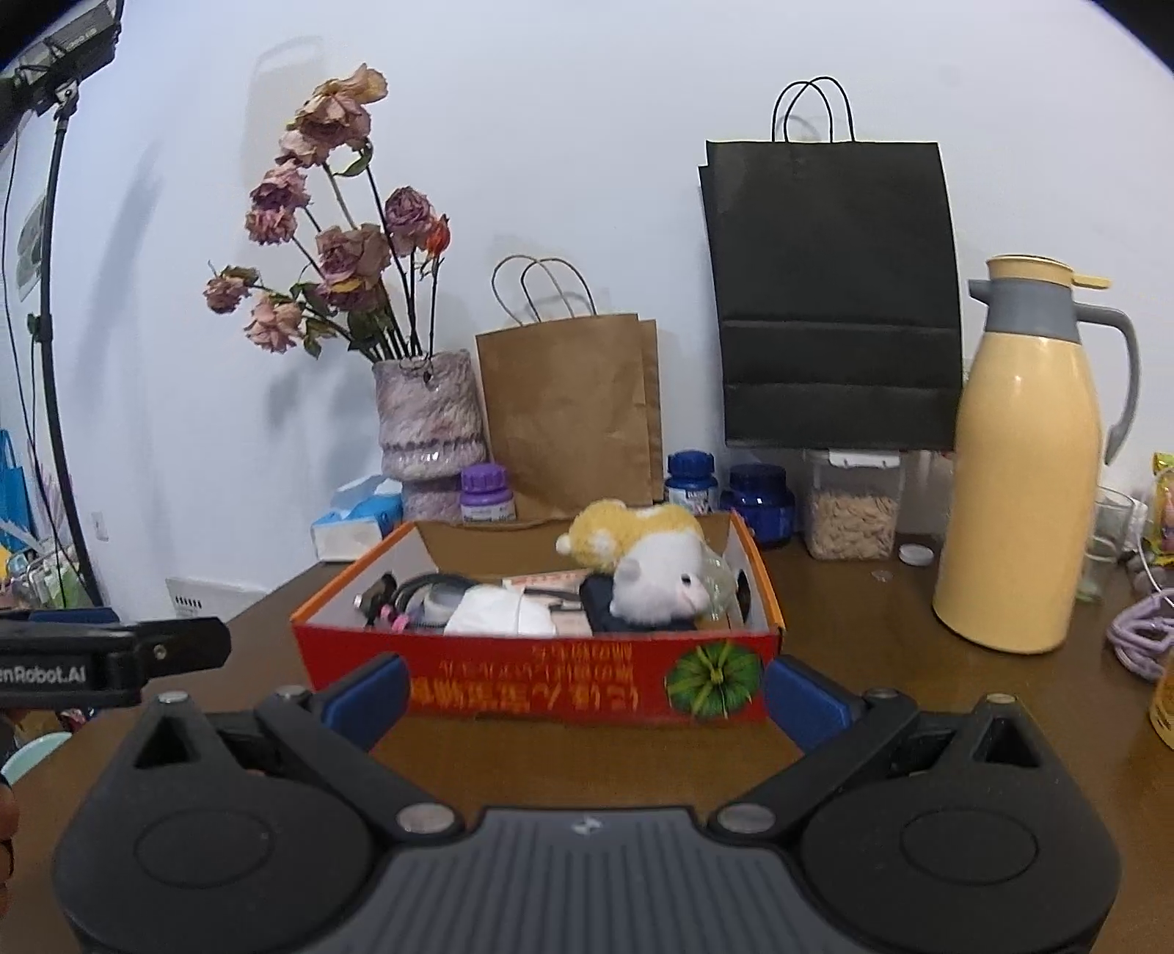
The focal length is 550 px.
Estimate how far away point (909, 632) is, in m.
0.40
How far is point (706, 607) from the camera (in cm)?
34.2
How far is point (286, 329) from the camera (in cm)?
52.0
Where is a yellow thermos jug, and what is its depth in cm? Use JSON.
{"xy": [1029, 412], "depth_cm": 29.5}
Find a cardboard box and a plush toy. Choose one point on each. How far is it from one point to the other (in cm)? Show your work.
Cardboard box: pixel (617, 677), depth: about 31.7 cm
Plush toy: pixel (605, 531), depth: about 40.7 cm
Gap in the image plane: about 8.7 cm
Depth gap = 40.7 - 31.7 = 9.0 cm
Total distance = sqrt(gap in the image plane^2 + depth gap^2) = sqrt(8.7^2 + 9.0^2) = 12.5 cm
